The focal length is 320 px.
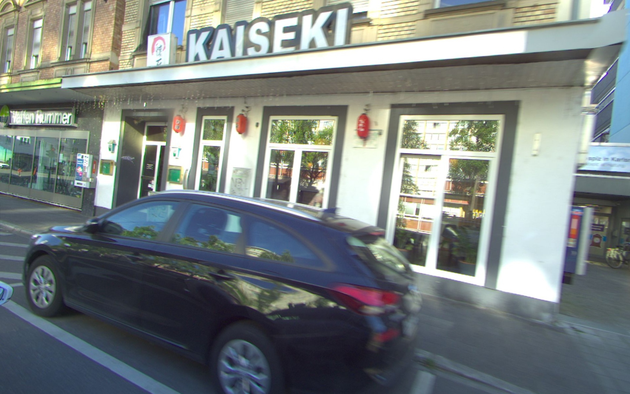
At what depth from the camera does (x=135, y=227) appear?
299 cm

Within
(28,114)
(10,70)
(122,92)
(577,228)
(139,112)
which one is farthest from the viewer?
(10,70)

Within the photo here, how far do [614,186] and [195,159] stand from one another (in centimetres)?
1763

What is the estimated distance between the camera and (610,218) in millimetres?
17168

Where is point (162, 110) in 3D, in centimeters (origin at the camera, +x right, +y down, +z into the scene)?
(-436, -259, 919)

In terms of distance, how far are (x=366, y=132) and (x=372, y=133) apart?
0.15m

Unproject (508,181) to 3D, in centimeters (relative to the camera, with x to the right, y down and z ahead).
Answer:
(314, -38, 529)

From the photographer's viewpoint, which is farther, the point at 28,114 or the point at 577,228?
the point at 28,114

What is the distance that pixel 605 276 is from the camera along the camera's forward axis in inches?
397

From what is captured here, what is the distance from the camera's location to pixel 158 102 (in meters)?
9.31

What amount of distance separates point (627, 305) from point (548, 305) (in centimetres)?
339

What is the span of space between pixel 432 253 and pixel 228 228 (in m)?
4.37

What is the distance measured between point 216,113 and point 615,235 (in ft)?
65.5

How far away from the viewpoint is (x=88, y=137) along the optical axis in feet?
35.0

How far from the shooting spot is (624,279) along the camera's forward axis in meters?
10.1

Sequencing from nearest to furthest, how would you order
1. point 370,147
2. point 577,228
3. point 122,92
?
1. point 577,228
2. point 370,147
3. point 122,92

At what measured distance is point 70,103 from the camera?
11.3 metres

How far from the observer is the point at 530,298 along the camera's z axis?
5181mm

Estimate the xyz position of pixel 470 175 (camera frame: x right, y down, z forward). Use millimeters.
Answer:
(4894, -921, 10287)

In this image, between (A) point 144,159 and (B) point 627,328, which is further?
(A) point 144,159

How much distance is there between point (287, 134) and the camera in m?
12.4

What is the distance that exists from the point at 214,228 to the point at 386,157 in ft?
14.3

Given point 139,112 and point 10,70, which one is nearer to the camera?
point 139,112
